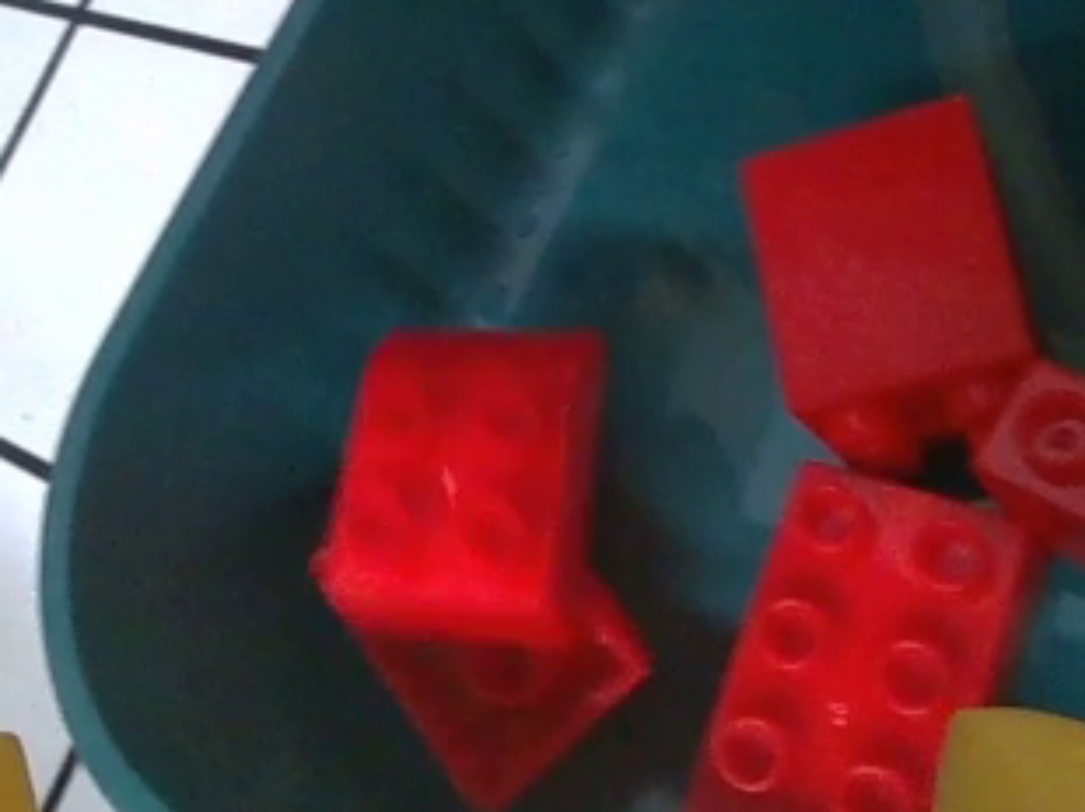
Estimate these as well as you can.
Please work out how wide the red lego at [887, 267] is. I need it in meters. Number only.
0.032
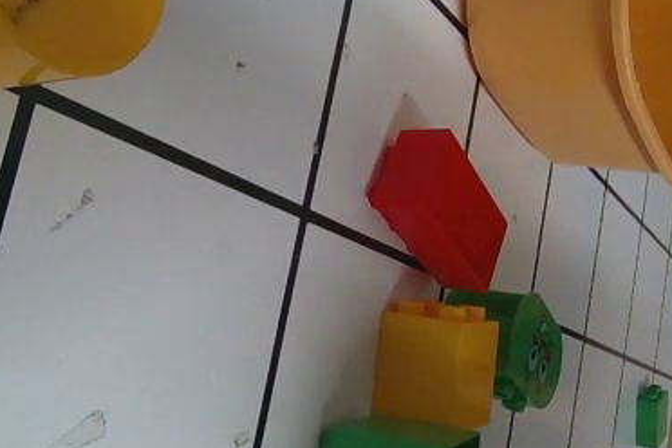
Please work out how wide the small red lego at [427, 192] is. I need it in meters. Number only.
0.036
